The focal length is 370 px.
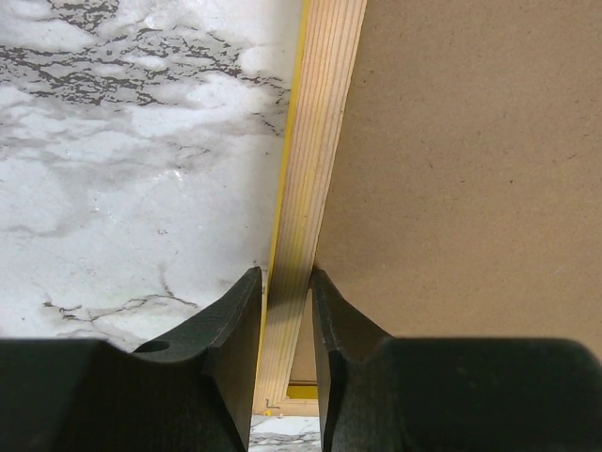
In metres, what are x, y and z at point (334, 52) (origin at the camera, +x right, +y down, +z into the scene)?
(0.008, -0.049, 0.101)

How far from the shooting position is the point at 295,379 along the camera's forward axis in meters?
0.183

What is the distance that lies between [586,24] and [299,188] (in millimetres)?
100

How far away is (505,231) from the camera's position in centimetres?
14.6

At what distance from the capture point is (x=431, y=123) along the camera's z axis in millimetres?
121

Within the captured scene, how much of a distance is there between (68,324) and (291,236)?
118 mm

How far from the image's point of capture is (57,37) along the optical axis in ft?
0.357

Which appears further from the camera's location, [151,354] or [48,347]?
[151,354]

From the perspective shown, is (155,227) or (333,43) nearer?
(333,43)

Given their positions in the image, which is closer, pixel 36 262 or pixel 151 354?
pixel 151 354

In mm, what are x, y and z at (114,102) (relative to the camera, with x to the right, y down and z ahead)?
(-62, -42, 120)

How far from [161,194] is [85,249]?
42mm

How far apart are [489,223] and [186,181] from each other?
0.385 ft

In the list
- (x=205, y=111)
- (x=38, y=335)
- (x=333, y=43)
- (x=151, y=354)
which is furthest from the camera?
(x=38, y=335)

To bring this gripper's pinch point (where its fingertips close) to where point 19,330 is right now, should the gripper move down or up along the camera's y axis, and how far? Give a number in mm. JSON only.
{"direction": "down", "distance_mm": 27}

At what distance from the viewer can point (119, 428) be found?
0.138 ft

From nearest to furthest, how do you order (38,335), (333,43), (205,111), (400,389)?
(400,389) → (333,43) → (205,111) → (38,335)

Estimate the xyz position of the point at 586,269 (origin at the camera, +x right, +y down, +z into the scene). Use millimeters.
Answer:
(124, 17, 161)

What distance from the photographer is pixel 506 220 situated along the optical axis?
0.472 feet

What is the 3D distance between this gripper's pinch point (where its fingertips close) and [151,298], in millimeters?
64

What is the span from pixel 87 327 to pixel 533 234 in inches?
7.86

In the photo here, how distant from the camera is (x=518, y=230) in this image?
0.146m

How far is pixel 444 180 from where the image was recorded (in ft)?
0.435

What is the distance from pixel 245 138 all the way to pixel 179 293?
0.254 ft

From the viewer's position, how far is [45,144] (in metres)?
0.125

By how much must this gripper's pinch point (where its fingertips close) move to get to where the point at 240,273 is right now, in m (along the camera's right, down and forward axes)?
(-0.021, 0.000, 0.011)

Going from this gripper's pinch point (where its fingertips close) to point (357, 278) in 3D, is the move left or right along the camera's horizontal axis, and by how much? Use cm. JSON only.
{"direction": "right", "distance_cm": 2.9}
